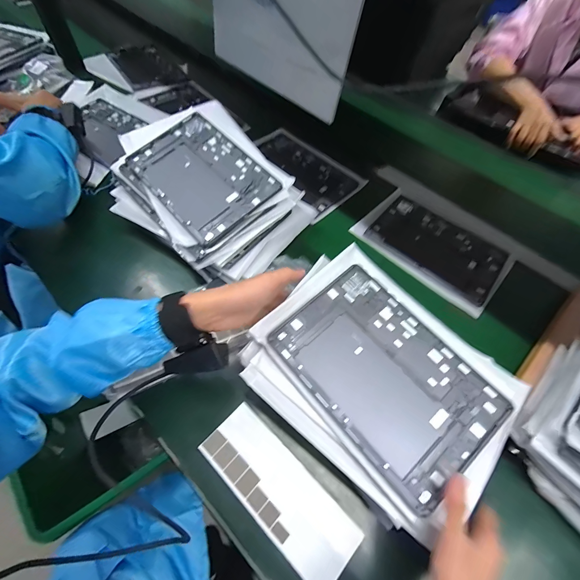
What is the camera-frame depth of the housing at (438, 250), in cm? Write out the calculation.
Edge pixels: (379, 216), (495, 281)
Physical size across the view ≈ 27.6 cm
Apparent size = √((495 − 379)² + (281 − 216)²) = 133 px
Focal length ≈ 300 px
Depth = focal length × physical size / apparent size = 300 × 27.6 / 133 = 62.3 cm
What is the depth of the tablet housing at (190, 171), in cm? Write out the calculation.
Edge pixels: (155, 138), (245, 218)
Physical size across the view ≈ 21.0 cm
Apparent size = √((245 − 155)² + (218 − 138)²) = 120 px
Depth = focal length × physical size / apparent size = 300 × 21.0 / 120 = 52.5 cm
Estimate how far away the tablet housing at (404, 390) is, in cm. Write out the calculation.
Edge pixels: (306, 303), (469, 466)
Physical size across the view ≈ 28.6 cm
Apparent size = √((469 − 306)² + (466 − 303)²) = 231 px
Depth = focal length × physical size / apparent size = 300 × 28.6 / 231 = 37.1 cm
